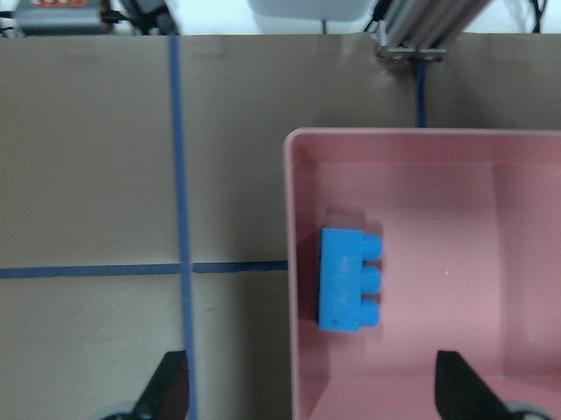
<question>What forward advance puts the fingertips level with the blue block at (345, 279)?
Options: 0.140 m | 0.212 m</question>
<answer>0.212 m</answer>
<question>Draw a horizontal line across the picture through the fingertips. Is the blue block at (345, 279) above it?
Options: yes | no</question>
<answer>yes</answer>
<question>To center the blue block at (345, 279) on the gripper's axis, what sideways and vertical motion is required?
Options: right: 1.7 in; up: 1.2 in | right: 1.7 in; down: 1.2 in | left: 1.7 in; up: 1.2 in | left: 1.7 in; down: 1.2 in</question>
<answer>right: 1.7 in; down: 1.2 in</answer>
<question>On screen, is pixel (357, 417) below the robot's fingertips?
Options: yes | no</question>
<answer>yes</answer>
